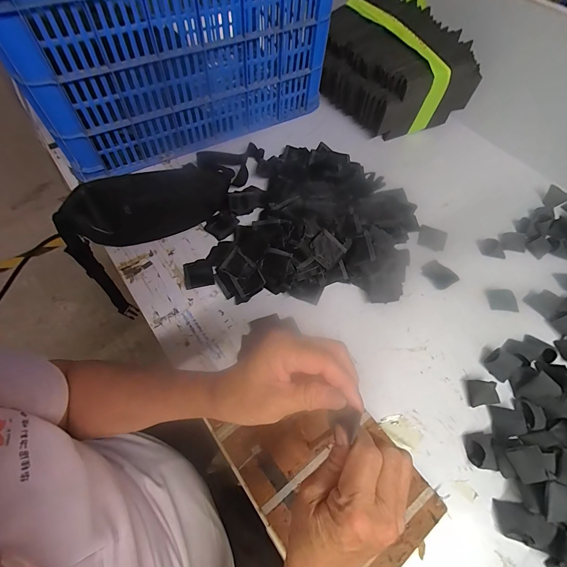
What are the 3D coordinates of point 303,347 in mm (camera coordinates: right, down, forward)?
(14, 45, 217)

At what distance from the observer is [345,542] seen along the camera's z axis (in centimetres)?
19.0

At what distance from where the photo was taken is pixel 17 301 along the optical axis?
1352mm

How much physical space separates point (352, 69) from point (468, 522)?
0.83 metres

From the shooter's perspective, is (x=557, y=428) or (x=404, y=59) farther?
(x=404, y=59)

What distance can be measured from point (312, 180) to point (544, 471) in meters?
0.52

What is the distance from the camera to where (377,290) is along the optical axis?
0.51m

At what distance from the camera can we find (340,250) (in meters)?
0.52

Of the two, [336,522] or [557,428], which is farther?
[557,428]

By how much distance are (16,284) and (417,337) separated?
1.62 m

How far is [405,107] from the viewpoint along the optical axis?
66.5 cm

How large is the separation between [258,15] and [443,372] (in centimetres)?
68.5

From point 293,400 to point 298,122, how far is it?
715mm

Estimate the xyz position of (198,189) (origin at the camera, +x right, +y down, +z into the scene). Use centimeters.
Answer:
(-15.1, -16.7, 55.6)

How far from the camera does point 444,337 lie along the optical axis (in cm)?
49.9

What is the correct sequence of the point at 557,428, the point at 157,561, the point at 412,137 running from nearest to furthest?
the point at 157,561, the point at 557,428, the point at 412,137

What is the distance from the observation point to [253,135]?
741 millimetres

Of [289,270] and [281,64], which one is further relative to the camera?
[281,64]

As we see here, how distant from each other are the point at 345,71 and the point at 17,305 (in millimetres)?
1553

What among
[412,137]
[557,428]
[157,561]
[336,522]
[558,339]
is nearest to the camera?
[336,522]

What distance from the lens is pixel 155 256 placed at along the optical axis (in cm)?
55.8

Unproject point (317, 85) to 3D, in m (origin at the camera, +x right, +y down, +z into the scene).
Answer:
(0.081, -0.474, 0.747)

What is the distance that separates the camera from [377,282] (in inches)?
20.05
